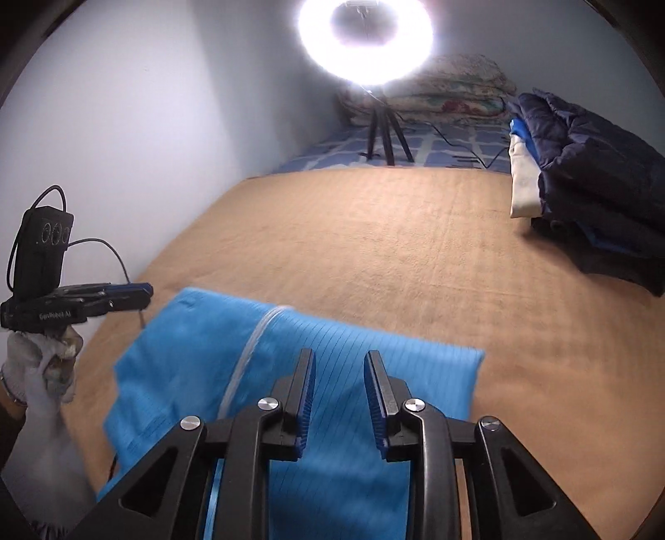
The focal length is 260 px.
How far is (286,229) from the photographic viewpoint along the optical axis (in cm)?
35.9

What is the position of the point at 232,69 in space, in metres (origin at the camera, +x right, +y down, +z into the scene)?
(-0.253, -0.506, 0.428)

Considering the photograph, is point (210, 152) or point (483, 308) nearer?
point (483, 308)

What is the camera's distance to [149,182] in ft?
1.199

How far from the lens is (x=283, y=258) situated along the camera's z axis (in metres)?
0.320

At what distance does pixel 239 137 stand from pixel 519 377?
0.673 metres

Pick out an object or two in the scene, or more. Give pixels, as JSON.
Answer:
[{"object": "wall", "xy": [124, 124]}]

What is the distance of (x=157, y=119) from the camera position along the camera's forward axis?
1.091 feet

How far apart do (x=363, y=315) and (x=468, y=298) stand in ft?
0.323

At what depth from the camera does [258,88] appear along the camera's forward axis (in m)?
0.515

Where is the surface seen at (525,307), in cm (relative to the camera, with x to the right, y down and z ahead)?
(17.0, 2.5, 18.9)

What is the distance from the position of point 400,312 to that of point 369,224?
0.441ft

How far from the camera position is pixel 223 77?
1.374 ft

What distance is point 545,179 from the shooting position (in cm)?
20.1

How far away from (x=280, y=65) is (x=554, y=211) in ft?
2.489

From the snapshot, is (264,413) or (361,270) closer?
(264,413)

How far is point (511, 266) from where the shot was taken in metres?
0.219

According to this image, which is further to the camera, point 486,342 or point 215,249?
point 215,249
